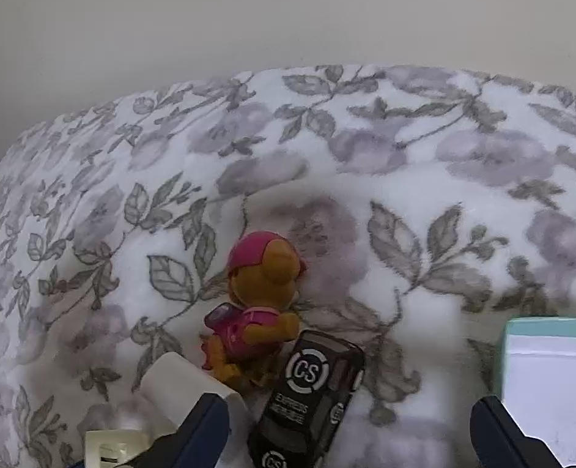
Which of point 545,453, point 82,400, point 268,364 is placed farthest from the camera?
point 82,400

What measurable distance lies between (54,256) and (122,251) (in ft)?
0.33

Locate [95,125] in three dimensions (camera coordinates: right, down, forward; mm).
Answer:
(-257, -150, 439)

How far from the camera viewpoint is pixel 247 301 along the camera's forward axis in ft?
0.58

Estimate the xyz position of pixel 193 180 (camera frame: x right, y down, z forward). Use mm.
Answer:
(-74, -43, 285)

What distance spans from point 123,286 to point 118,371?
0.06m

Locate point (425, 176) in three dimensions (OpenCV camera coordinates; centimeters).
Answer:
(8.1, -3.7, 21.6)

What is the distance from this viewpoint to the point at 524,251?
0.17 meters

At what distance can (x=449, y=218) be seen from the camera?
19.4 cm

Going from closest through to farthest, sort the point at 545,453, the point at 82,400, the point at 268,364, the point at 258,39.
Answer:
the point at 545,453 < the point at 268,364 < the point at 82,400 < the point at 258,39

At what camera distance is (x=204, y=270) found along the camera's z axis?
0.23 meters

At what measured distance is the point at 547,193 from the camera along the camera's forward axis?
0.18 metres

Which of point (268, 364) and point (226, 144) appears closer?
point (268, 364)

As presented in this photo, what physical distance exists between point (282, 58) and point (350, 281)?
0.26 m

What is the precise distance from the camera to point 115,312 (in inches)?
9.25

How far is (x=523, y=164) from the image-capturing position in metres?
0.20

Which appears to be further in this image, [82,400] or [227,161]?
[227,161]

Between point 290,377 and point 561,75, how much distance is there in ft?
1.01

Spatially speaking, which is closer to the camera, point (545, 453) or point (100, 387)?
point (545, 453)

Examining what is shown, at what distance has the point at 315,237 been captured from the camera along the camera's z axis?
21.5 centimetres

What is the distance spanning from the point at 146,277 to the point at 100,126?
0.29 meters

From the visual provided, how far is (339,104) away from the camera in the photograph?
0.933 feet

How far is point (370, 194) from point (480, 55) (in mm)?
174
